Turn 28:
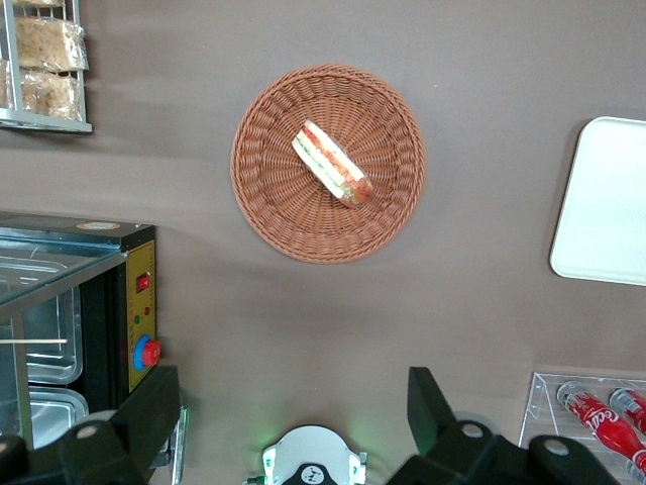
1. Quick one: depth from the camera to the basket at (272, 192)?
63.9 centimetres.
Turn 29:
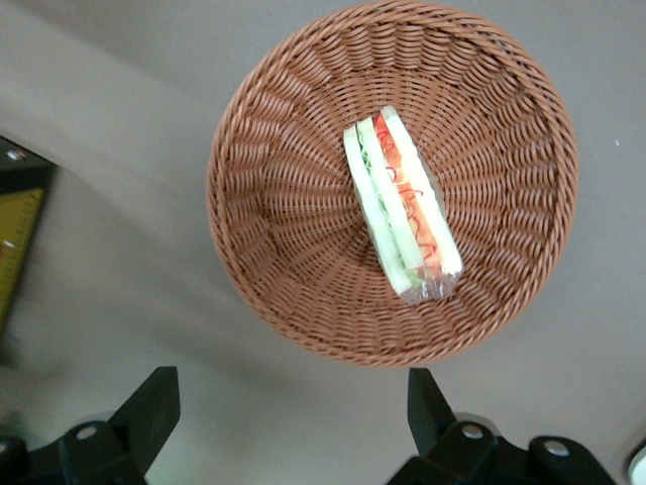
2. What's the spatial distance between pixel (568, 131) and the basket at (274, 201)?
approx 24.3 centimetres
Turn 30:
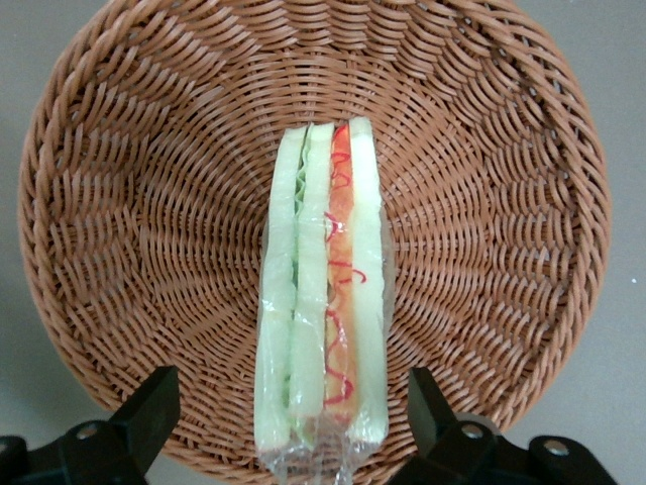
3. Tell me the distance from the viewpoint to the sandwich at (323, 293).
15.2 centimetres or so.
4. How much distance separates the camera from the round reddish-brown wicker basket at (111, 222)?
Around 22.4 centimetres.
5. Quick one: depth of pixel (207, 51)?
Maybe 19.7 centimetres.
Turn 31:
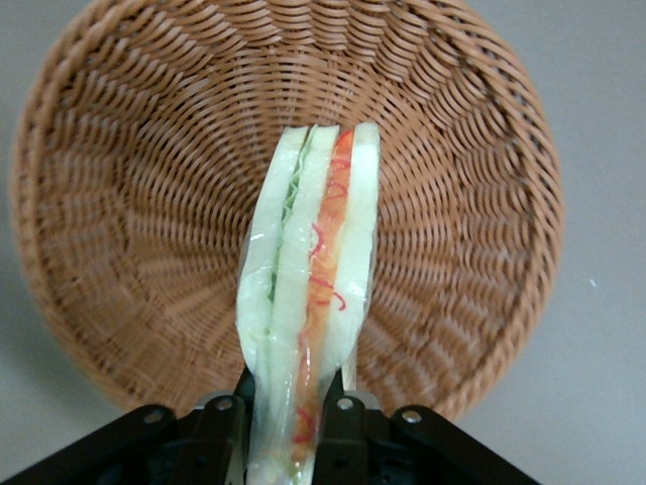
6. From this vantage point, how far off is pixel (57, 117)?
About 19.6 centimetres.
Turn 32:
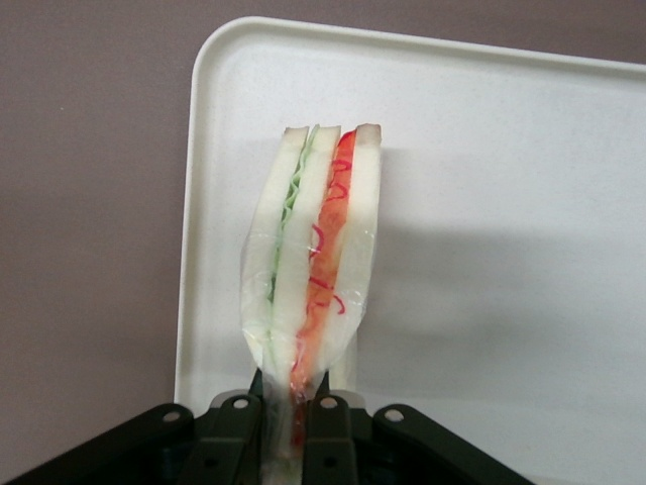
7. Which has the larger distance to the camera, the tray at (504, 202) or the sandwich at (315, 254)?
The tray is the farther one.
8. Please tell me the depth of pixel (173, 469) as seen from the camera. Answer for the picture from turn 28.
The depth is 71.6 centimetres.
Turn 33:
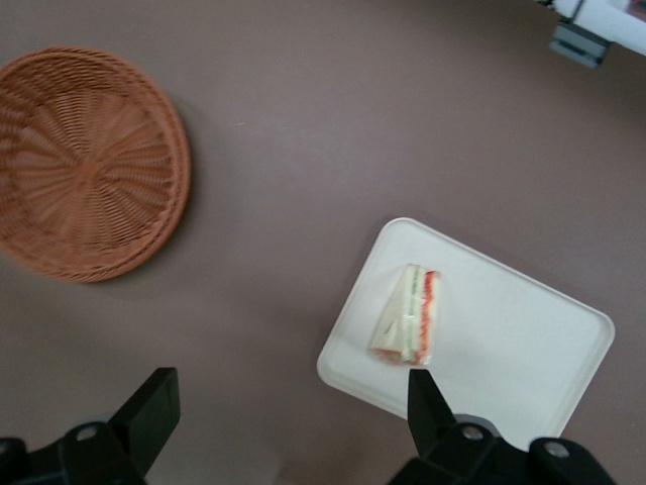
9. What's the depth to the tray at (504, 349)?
It's roughly 57.2 centimetres from the lens.
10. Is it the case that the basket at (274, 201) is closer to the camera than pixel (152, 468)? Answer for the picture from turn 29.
yes
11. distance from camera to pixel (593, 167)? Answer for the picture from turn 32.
It's roughly 21.5 centimetres from the lens.
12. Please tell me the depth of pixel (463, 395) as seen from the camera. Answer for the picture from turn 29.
It's roughly 42.4 centimetres from the lens.
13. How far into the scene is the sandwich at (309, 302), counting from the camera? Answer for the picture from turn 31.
Roughly 14.1 centimetres from the viewpoint.
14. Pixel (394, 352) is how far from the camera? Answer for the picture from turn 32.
About 24.4 centimetres.
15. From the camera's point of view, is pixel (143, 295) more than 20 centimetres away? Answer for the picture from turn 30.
yes
